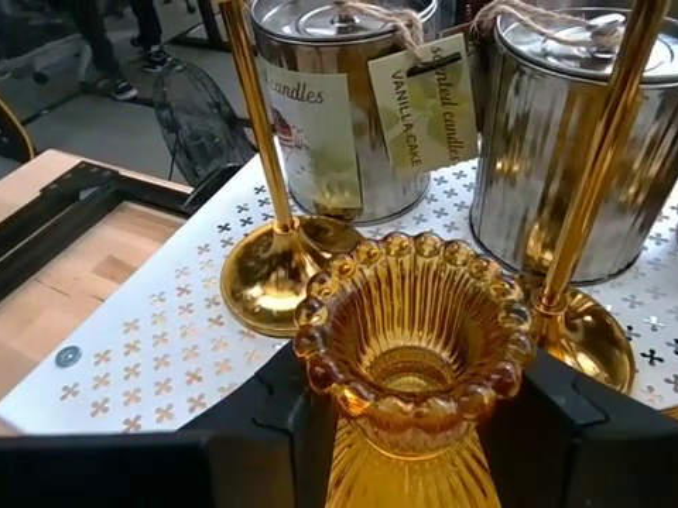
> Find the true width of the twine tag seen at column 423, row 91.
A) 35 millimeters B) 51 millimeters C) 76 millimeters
A)
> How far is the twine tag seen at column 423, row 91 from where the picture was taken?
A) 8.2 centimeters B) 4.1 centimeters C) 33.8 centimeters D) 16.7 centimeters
D)
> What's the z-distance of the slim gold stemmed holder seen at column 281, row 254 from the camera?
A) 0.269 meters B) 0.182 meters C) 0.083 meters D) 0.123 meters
B)
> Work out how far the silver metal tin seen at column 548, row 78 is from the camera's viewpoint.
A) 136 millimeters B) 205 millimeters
A)
